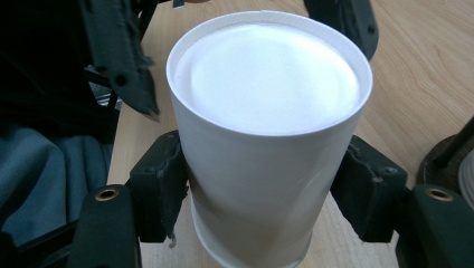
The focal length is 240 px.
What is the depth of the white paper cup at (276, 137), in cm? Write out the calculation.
Physical size ≈ 4.6 cm
Edge pixels: (185, 154), (355, 123)
Size in pixels = √((355 - 185)² + (154 - 123)²) = 173 px
Depth = focal length · physical size / size in pixels = 240 · 4.6 / 173 = 6.4 cm
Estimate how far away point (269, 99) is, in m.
0.060
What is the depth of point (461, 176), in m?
0.156
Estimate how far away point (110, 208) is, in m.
0.061
